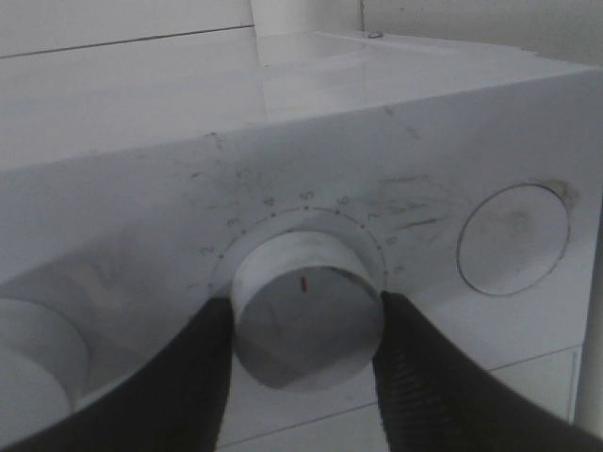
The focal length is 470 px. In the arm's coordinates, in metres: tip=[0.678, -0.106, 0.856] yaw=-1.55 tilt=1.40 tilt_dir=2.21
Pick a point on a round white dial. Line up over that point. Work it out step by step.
Round white dial: at (311, 340)
Where the gripper would land: (302, 331)
Offset right in the picture ≈ 0.006 m
Offset up in the picture ≈ 0.010 m
Picture right, in the arm's axes = (cos(yaw), sin(yaw)) = (cos(-1.55), sin(-1.55)) = (0.021, -1.000)
Picture up, in the arm's axes = (-sin(yaw), cos(yaw)) = (1.000, 0.021)
Move = offset right × picture right + offset up × picture up = 0.006 × (0.021, -1.000) + 0.010 × (1.000, 0.021) = (0.010, -0.006) m
Target = tip + move = (0.678, -0.106) + (0.010, -0.006) = (0.688, -0.112) m
Length of the move = √(0.010² + (-0.006)²) = 0.012 m
Lined up before the move (within 0.02 m)? 0.012 < 0.02, so yes
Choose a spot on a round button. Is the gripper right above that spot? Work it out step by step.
Round button: at (513, 238)
Where the gripper would land: (302, 331)
Offset right in the picture ≈ -0.014 m (as if seen from straight overhead; perspective puts the point's pixel right of the landing spot)
Offset up in the picture ≈ 0.002 m
Picture right, in the arm's axes = (cos(yaw), sin(yaw)) = (cos(-1.55), sin(-1.55)) = (0.021, -1.000)
Picture up, in the arm's axes = (-sin(yaw), cos(yaw)) = (1.000, 0.021)
Move = offset right × picture right + offset up × picture up = -0.014 × (0.021, -1.000) + 0.002 × (1.000, 0.021) = (0.002, 0.014) m
Target = tip + move = (0.678, -0.106) + (0.002, 0.014) = (0.680, -0.092) m
Length of the move = √(0.002² + 0.014²) = 0.014 m
Lined up (within 0.02 m)? 0.014 < 0.02, so yes
